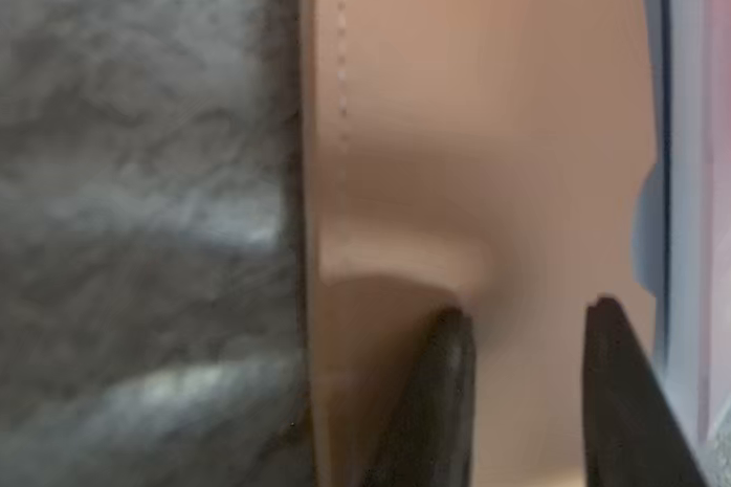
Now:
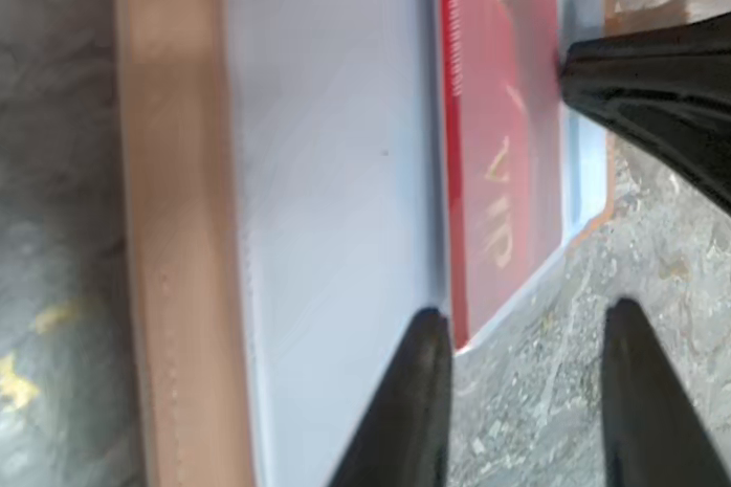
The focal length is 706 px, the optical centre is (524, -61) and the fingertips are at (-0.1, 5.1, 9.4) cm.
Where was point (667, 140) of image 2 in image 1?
out of view
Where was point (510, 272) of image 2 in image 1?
out of view
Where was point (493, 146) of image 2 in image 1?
out of view
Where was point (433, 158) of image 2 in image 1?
[665, 216]
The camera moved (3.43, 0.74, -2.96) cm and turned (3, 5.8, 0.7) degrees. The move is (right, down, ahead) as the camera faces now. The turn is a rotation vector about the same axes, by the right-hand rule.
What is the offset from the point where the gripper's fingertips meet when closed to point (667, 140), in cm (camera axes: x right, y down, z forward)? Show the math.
In image 1: out of view, so can't triangulate
Estimated depth ≈ 19.7 cm
Right of the camera ≈ 4.0 cm
Down from the camera ≈ 5.2 cm
From the fingertips = (right, down, depth) − fingertips = (4.0, 5.2, 19.7) − (-0.1, 5.1, 9.4) = (4.1, 0.1, 10.3) cm
Would the fingertips close on that exact spot? no
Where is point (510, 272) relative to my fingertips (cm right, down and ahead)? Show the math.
In image 1: out of view, so can't triangulate
Estimated depth ≈ 17.6 cm
Right of the camera ≈ -0.3 cm
Down from the camera ≈ 7.7 cm
From the fingertips = (right, down, depth) − fingertips = (-0.3, 7.7, 17.6) − (-0.1, 5.1, 9.4) = (-0.2, 2.6, 8.2) cm
Would the fingertips close on that exact spot? no
